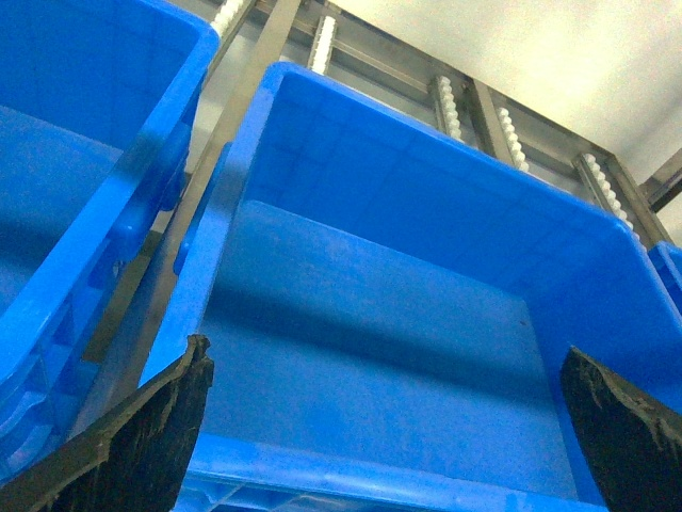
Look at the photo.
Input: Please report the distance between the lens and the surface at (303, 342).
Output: 405 mm
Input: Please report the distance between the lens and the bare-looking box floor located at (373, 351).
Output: 433 mm
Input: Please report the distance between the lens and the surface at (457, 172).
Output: 432 mm
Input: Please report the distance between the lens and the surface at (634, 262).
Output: 451 mm
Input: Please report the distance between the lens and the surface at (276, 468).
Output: 169 mm
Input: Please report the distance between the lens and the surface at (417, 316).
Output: 482 mm
